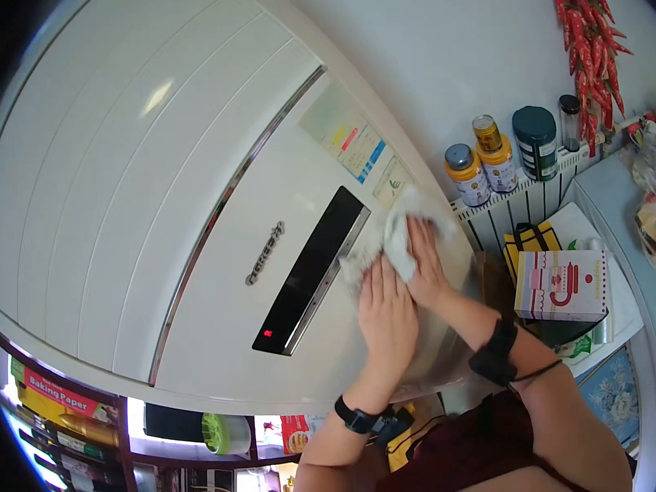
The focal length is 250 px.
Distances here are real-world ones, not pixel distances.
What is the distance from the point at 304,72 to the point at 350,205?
6.27 inches

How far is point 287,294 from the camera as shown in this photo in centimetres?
27.1

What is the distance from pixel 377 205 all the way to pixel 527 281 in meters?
0.390

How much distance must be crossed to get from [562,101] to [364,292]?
2.434 feet

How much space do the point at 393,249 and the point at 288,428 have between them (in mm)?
634

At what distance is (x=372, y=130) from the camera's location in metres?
0.276

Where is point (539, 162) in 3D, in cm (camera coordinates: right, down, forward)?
(56.2, -23.5, 47.8)

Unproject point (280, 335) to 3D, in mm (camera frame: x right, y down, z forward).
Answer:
(-57, 105, 282)

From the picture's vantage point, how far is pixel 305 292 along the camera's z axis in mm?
285

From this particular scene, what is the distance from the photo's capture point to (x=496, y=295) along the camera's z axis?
813mm

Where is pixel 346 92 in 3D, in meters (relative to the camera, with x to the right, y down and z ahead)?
(0.016, -0.171, 0.244)

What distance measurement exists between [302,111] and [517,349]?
1.285 feet

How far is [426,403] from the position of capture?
0.906 metres

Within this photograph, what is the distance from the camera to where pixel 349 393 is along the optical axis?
302mm

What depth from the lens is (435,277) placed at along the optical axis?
319mm

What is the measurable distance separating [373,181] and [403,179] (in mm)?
61

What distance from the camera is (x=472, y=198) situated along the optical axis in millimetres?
642

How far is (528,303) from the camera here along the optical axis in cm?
39.0
